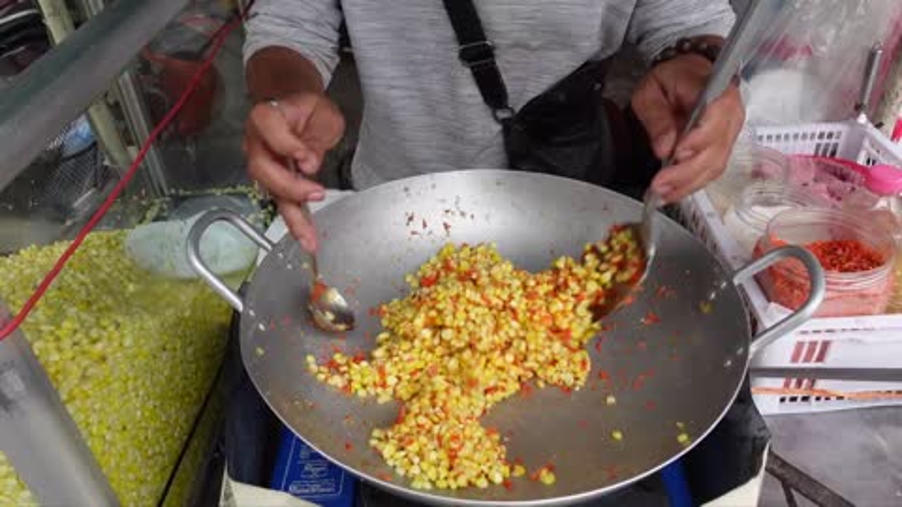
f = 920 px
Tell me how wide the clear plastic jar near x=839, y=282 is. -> ~12.5 cm
